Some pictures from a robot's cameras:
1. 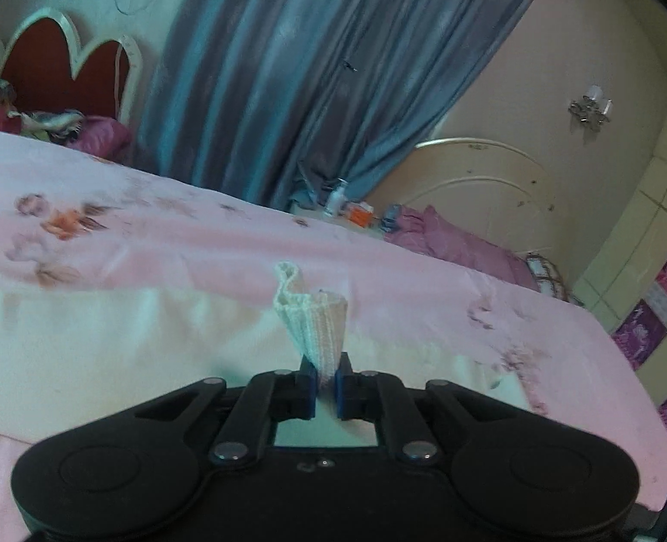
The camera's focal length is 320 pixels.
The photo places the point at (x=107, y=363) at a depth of 174 mm.
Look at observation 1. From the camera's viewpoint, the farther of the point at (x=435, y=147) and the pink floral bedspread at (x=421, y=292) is the point at (x=435, y=147).
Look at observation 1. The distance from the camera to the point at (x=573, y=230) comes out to 1853 mm.
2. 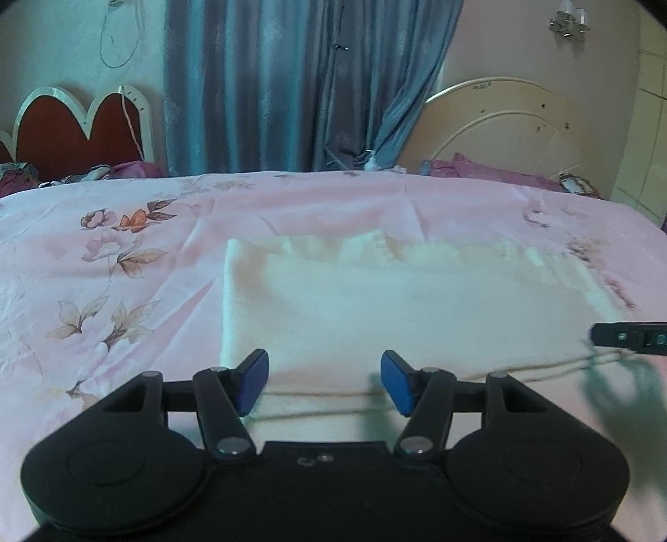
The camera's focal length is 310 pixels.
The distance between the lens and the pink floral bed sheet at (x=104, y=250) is 249 mm.
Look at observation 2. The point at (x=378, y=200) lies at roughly 368 mm from the camera.
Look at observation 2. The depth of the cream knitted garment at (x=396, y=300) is 232 mm.
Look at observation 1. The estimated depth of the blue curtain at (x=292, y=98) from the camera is 1206 mm.
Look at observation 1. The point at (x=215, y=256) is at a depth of 309 mm.
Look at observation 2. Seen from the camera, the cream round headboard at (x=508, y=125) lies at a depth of 1378 mm.
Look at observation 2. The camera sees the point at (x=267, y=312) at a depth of 213 mm.
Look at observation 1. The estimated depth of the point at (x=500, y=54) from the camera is 1187 mm.
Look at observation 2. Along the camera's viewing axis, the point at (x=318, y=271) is 253 mm out.
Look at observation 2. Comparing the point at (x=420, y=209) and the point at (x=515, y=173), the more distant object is the point at (x=515, y=173).
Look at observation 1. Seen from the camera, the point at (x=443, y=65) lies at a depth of 1194 mm.
